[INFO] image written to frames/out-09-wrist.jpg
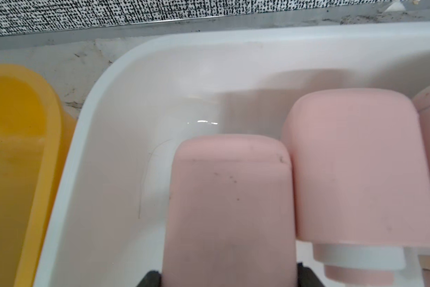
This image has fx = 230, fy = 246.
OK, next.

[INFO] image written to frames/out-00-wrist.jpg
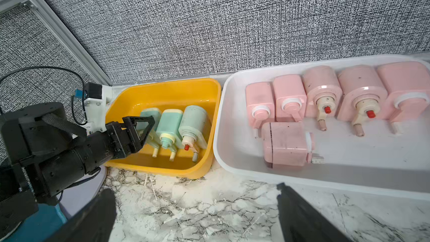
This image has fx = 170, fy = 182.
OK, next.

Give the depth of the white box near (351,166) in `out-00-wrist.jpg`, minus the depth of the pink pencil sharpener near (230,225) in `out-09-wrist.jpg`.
20.2 centimeters
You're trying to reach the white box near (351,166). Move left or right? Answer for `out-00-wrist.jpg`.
right
